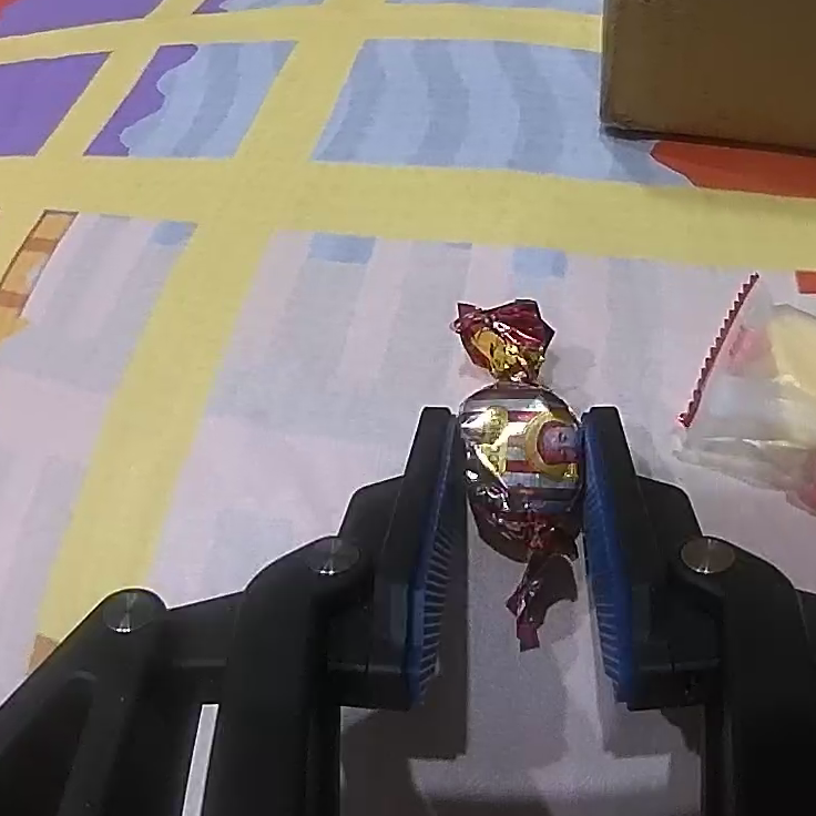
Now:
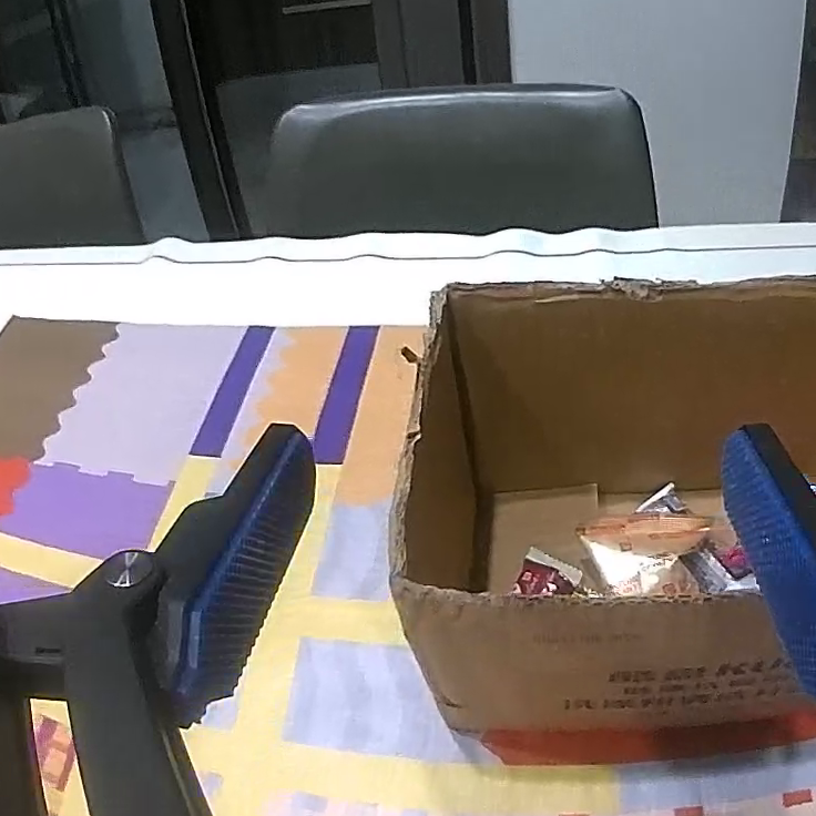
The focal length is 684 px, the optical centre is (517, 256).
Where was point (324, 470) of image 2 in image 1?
out of view
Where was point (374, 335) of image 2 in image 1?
out of view
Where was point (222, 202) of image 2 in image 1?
out of view
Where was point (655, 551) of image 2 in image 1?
out of view
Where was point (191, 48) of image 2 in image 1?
out of view
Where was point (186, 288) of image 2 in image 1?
out of view
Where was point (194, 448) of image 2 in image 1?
out of view
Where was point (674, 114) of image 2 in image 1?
out of view
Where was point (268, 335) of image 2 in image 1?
out of view
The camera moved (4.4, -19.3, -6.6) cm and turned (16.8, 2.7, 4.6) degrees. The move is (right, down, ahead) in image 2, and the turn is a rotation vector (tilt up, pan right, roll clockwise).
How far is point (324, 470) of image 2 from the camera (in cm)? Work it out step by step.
In image 1: out of view, so can't triangulate
Depth ≈ 38.8 cm
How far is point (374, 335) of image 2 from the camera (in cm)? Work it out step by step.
In image 1: out of view, so can't triangulate
Depth ≈ 49.7 cm
